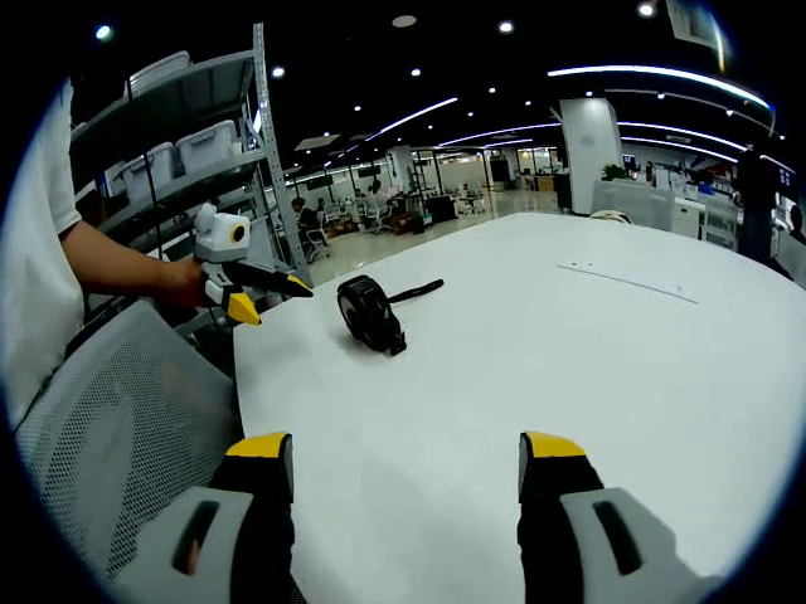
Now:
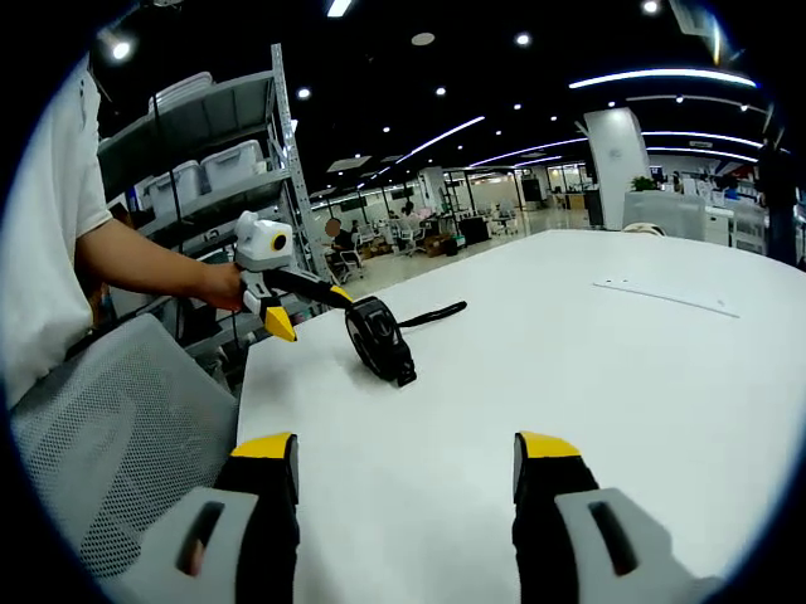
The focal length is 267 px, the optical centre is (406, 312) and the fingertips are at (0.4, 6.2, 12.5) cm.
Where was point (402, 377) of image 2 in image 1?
[394, 347]
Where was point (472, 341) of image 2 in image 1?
[453, 315]
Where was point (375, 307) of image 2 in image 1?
[369, 285]
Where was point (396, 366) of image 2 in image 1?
[387, 338]
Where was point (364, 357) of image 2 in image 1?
[356, 331]
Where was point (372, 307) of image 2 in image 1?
[365, 285]
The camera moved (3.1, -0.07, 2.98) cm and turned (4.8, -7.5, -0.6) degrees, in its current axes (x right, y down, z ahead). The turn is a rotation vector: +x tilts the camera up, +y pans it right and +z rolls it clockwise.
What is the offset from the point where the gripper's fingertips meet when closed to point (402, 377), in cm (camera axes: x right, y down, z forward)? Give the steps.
Match in image 1: (394, 347)
Lens distortion: small
Corrected for the turn = (394, 347) rotated by (-4.8, 7.5, 0.6) degrees = (429, 370)
Disparity in x = 429 − 402 = 27 px
Pixels from centre = 429 − 406 = 23 px
Depth = (focal length × move right − pixels from centre × move ahead) ÷ disparity = (267 × 3.1 − 23 × 2.98) ÷ 27 = (827.7 − 68.54) ÷ 27 = 759.16 ÷ 27 = 28.1 cm
Right of the camera ≈ -0.5 cm
Down from the camera ≈ 7.0 cm
From the fingertips = (right, down, depth) − fingertips = (-0.5, 7.0, 28.1) − (0.4, 6.2, 12.5) = (-0.9, 0.8, 15.6) cm
Between the fingers? no
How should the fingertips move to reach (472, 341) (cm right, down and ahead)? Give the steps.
Match in image 1: (453, 315)
Lens distortion: small
Corrected for the turn = (453, 315) rotated by (-4.8, 7.5, 0.6) degrees = (490, 339)
Disparity in x = 490 − 472 = 18 px
Pixels from centre = 490 − 406 = 84 px
Depth = (focal length × move right − pixels from centre × move ahead) ÷ disparity = (267 × 3.1 − 84 × 2.98) ÷ 18 = (827.7 − 250.32) ÷ 18 = 577.38 ÷ 18 = 32.1 cm
Right of the camera ≈ 8.1 cm
Down from the camera ≈ 3.6 cm
From the fingertips = (right, down, depth) − fingertips = (8.1, 3.6, 32.1) − (0.4, 6.2, 12.5) = (7.7, -2.6, 19.6) cm
Between the fingers? no
